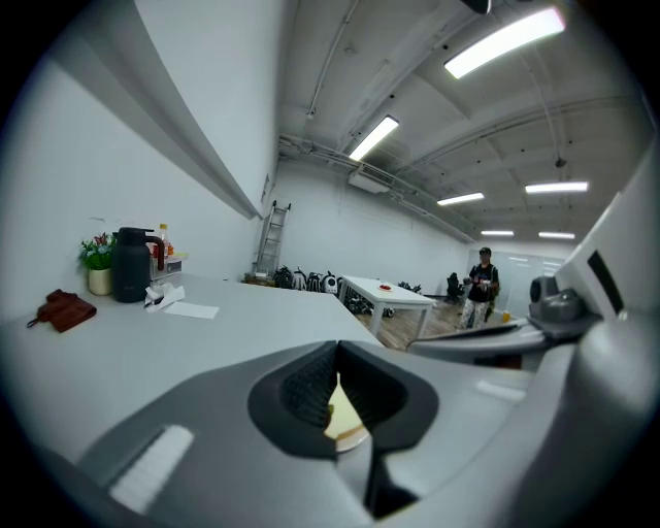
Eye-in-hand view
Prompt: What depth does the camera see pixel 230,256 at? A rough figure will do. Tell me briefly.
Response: About 1.7 metres from the camera.

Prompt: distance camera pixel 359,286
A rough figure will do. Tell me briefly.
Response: Roughly 1.2 metres from the viewpoint.

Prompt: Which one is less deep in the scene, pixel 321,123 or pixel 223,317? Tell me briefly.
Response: Pixel 223,317, I think.

